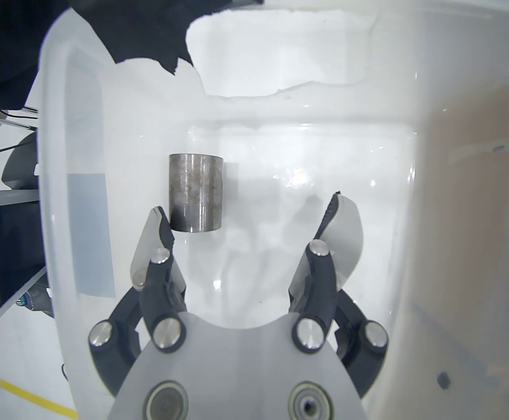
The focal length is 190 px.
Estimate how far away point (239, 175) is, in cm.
15.1
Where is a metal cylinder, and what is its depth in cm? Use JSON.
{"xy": [196, 193], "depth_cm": 12.1}
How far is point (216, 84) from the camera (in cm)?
14.8
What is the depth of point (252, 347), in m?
0.054
